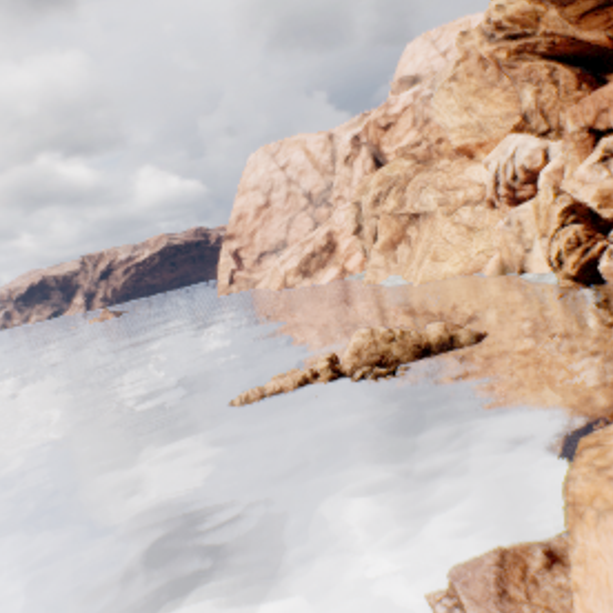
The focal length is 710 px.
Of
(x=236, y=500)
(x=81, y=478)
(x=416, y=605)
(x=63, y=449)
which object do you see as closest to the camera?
(x=416, y=605)

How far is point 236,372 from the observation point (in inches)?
2281

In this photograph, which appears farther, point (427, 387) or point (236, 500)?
point (427, 387)

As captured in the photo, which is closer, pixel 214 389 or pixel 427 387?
pixel 427 387

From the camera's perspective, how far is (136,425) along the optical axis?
4823cm

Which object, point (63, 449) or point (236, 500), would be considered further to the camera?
point (63, 449)

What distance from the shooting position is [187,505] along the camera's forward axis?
103 feet

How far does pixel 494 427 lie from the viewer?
105 ft

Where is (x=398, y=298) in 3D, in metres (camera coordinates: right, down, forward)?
(9.46, -1.21, 75.70)

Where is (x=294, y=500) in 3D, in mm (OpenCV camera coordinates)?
(-588, 7516, 29102)

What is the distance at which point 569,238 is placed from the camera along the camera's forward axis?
187 feet

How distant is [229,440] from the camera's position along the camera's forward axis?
3939 centimetres

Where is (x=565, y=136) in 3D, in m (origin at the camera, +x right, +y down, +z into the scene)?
(24.57, -16.58, 68.29)

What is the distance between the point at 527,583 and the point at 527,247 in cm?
5656

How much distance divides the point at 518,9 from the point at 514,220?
71.4ft

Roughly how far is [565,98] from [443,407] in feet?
167

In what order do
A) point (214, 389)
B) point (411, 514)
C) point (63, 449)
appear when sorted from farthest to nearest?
point (214, 389) → point (63, 449) → point (411, 514)

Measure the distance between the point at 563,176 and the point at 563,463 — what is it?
155ft

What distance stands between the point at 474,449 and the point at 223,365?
115 ft

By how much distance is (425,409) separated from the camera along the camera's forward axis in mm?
36643

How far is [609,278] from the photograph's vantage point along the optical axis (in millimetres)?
55856

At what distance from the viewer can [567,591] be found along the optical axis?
54.3ft

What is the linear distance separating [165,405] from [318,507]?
86.6 feet
